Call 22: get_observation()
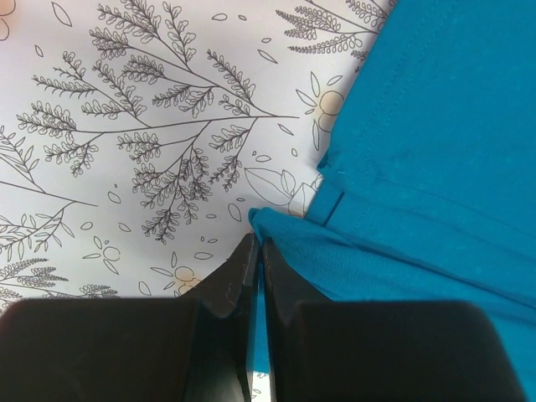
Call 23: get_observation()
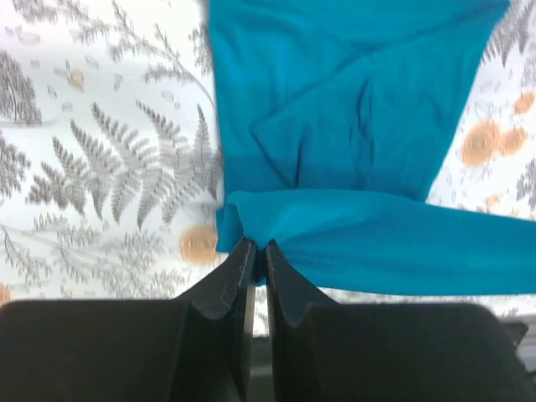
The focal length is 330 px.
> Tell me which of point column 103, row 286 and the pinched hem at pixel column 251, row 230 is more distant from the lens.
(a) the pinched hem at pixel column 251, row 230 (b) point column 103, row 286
b
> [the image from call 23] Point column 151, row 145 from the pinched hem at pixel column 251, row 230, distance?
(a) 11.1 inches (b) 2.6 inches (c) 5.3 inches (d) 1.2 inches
c
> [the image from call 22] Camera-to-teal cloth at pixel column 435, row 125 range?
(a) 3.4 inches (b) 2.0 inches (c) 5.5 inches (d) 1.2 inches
c
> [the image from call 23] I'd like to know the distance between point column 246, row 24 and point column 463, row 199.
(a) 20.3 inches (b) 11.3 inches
b
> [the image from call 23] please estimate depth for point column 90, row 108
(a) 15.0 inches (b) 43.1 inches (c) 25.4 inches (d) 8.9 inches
d
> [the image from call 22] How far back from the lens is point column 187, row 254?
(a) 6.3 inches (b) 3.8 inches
a
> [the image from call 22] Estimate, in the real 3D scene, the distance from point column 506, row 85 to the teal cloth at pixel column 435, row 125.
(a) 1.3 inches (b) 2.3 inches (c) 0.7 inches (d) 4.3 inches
a
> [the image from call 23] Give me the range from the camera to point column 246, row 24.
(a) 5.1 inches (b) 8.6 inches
b
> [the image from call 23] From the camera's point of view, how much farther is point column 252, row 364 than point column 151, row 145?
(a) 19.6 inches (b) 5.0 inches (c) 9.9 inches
b
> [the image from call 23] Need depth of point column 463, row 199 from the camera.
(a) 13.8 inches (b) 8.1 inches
a
